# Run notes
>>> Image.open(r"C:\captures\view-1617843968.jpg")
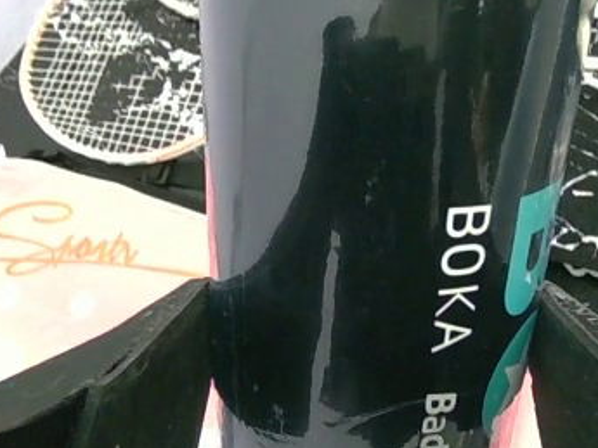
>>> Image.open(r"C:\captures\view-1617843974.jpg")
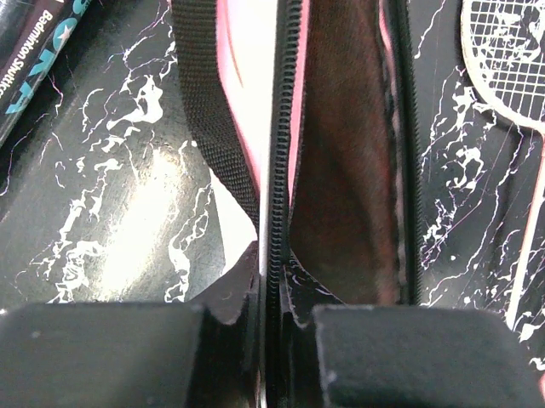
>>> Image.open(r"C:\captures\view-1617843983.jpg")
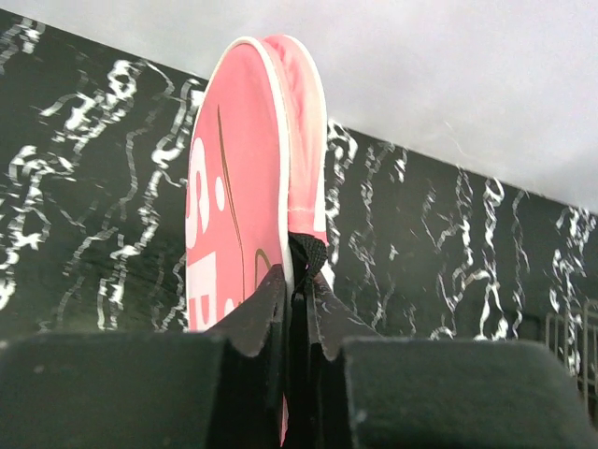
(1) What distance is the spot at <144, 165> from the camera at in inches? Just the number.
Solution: 14.0
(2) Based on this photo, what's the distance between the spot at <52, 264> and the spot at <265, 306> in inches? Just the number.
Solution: 11.9
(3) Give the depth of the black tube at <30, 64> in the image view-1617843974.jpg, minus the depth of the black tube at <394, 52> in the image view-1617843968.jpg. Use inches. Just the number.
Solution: 6.2
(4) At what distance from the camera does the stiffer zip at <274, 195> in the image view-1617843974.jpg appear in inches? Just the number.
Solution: 3.8
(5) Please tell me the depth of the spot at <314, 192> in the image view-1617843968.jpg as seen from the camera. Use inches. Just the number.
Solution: 4.0
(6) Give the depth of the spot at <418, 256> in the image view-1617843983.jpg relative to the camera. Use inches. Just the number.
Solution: 16.2
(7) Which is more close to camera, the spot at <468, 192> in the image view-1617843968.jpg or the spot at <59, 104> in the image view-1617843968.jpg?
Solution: spot at <468, 192> in the image view-1617843968.jpg
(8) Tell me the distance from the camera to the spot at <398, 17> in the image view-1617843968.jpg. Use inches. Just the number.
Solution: 3.4
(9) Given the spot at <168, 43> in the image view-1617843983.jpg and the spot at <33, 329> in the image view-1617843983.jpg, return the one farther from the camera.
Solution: spot at <168, 43> in the image view-1617843983.jpg
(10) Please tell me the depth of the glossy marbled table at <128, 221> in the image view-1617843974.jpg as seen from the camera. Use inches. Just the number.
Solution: 11.6
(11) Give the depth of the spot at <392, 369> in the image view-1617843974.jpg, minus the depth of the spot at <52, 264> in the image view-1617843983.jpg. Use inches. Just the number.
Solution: -11.2
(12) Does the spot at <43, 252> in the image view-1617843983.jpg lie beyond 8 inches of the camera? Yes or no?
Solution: Yes
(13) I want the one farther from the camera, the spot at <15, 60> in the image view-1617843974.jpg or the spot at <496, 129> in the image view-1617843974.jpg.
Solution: spot at <496, 129> in the image view-1617843974.jpg
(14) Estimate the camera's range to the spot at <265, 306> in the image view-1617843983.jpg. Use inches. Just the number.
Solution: 3.9
